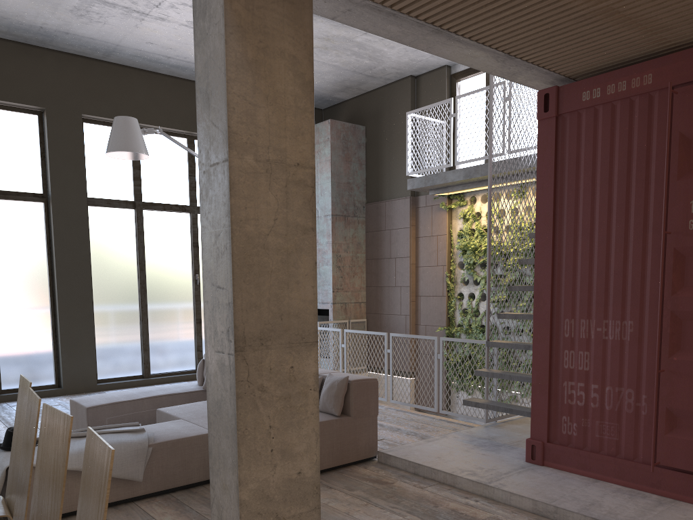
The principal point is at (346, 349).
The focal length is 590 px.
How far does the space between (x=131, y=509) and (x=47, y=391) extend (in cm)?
545

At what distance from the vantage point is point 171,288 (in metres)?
10.3

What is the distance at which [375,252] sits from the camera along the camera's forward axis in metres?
10.9

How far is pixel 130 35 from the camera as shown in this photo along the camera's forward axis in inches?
325

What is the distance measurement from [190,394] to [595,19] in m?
5.27

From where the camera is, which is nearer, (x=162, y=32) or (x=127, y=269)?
(x=162, y=32)

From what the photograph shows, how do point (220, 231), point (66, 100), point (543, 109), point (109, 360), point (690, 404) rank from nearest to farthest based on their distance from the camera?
1. point (220, 231)
2. point (690, 404)
3. point (543, 109)
4. point (66, 100)
5. point (109, 360)

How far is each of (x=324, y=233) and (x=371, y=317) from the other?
1770 millimetres

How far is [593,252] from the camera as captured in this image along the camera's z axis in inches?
181

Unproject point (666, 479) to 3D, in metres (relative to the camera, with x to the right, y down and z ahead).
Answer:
(2.30, 0.94, 4.28)

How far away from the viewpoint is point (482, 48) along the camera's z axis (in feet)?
13.4

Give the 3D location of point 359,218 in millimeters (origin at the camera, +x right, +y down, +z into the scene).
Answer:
(244, -2418, 10953)

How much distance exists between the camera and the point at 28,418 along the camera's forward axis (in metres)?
2.70

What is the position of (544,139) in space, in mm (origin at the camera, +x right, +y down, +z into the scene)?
(1606, -1700, 4814)

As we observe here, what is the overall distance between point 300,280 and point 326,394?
228 centimetres

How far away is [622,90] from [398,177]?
6200 millimetres

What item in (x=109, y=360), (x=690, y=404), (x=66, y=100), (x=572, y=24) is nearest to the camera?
(x=572, y=24)

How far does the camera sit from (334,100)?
1125 cm

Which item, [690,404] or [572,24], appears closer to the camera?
[572,24]

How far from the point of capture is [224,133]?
291cm

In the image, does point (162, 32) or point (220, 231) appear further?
point (162, 32)

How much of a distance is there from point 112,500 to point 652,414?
13.3 ft

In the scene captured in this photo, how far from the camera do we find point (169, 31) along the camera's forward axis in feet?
26.7
